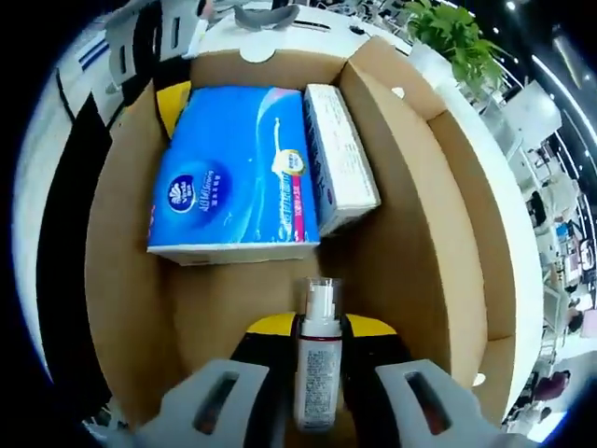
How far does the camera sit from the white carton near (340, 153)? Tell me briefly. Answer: Roughly 110 mm.
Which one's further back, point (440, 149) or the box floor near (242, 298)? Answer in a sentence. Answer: Point (440, 149) is farther.
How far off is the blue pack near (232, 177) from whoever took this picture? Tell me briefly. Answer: 93 mm, roughly.
